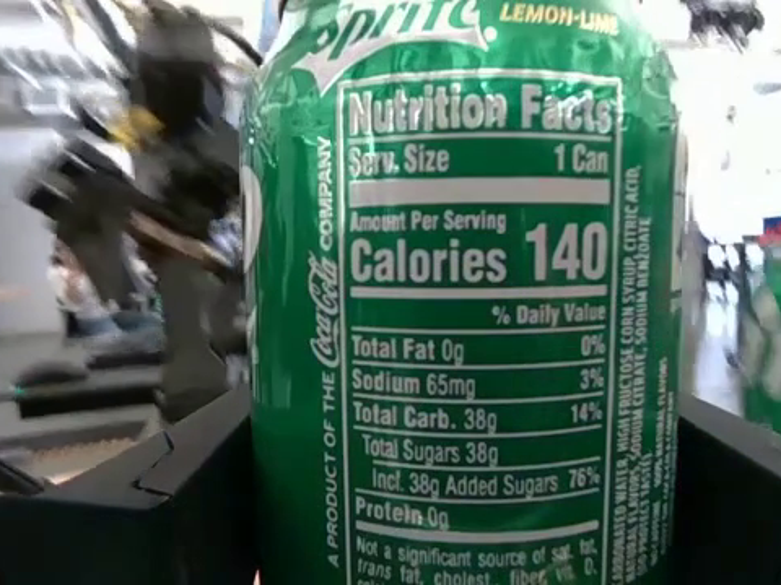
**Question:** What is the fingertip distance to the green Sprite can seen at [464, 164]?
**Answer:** 6.0 cm

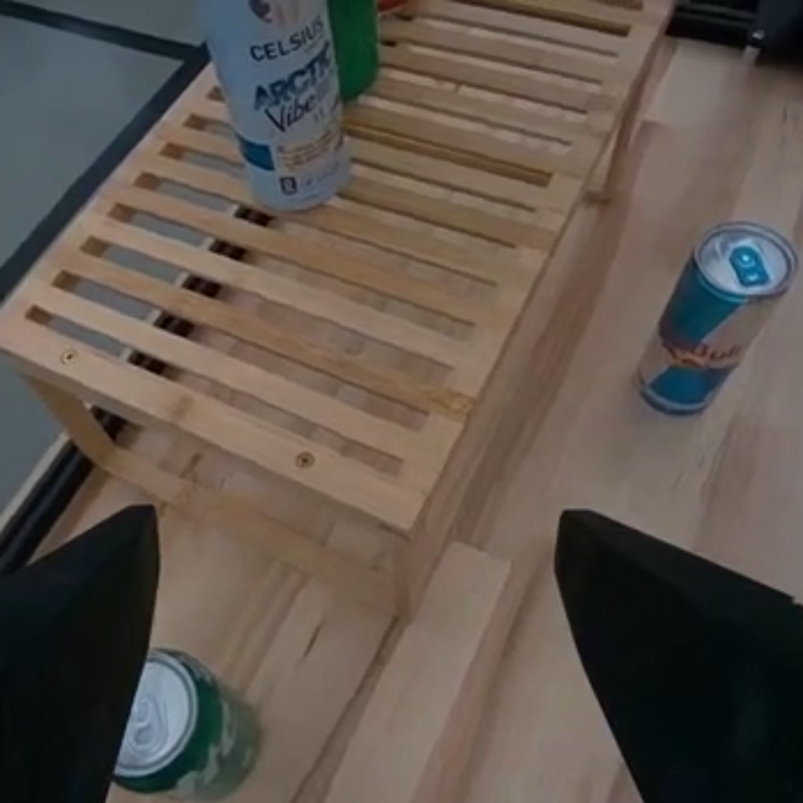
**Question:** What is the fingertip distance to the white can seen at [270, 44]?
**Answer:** 27.3 cm

